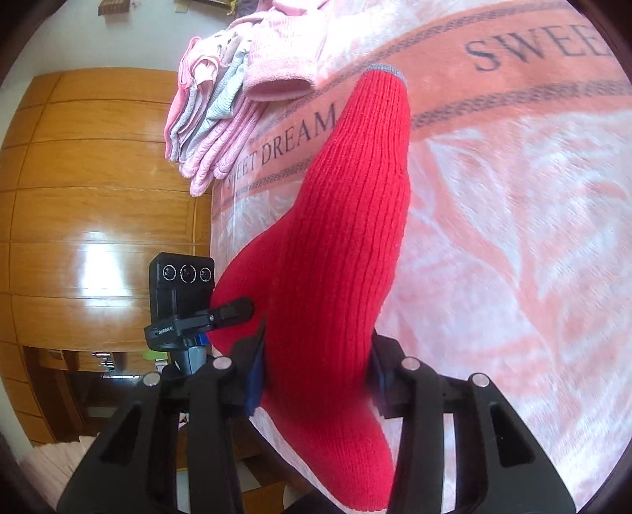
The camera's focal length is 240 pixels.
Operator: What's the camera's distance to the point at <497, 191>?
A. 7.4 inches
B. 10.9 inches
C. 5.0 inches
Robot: C
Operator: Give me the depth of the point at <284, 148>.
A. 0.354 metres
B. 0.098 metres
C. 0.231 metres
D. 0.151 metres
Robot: A
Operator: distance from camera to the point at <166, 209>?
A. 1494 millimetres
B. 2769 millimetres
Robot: A
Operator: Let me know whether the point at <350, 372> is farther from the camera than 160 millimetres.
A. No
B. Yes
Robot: A
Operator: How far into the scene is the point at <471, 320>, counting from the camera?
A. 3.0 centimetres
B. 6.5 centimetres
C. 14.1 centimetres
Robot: C
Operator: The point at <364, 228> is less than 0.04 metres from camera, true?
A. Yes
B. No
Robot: B
